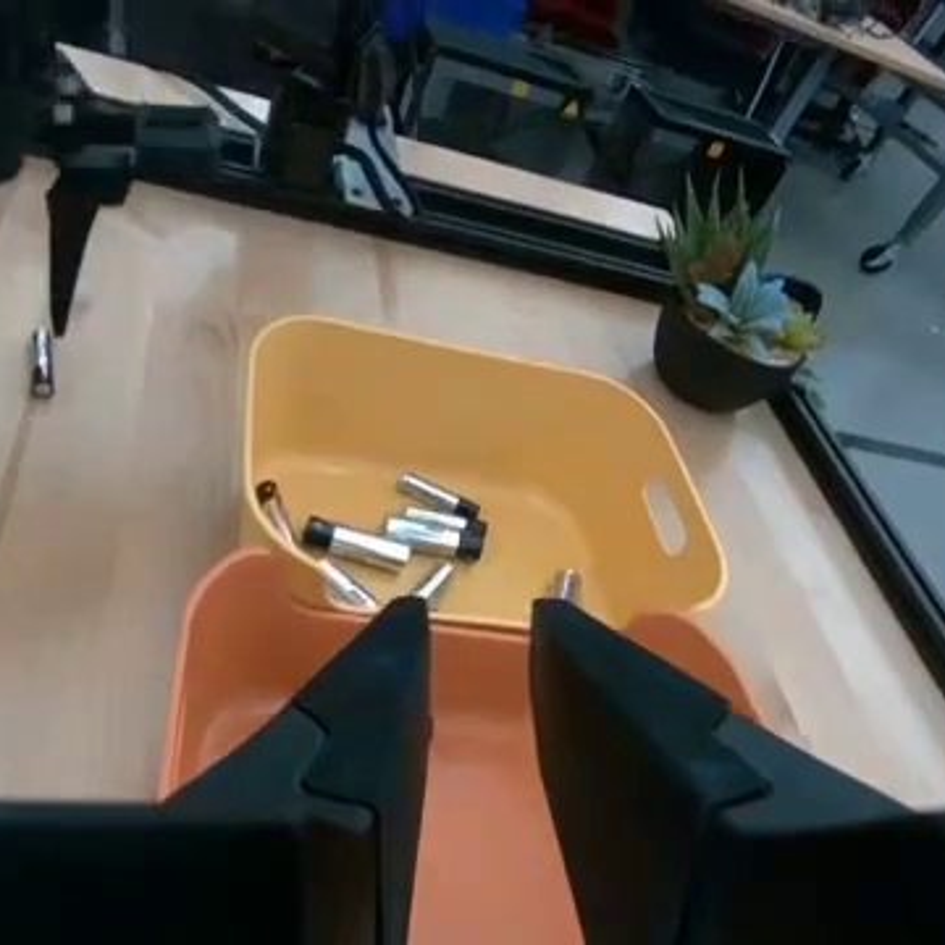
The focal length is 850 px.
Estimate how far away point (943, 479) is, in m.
2.334
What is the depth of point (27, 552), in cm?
34.0
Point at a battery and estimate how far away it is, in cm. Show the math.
Pixel: (329, 536)
Endpoints: (306, 530), (406, 561)
Size in pixels = sqrt((406 - 306)^2 + (561 - 530)^2) = 105 px
Actual size: about 4.8 cm
Depth = focal length * actual size / size in pixels = 850 * 4.8 / 105 = 38.9 cm
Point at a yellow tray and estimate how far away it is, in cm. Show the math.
Pixel: (376, 405)
Endpoints: (244, 453), (703, 507)
Size in pixels = sqrt((703 - 244)^2 + (507 - 453)^2) = 462 px
Actual size: about 21.1 cm
Depth = focal length * actual size / size in pixels = 850 * 21.1 / 462 = 38.8 cm
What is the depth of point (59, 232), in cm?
34.8
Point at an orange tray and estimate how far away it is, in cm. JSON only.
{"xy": [492, 893], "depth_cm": 30.0}
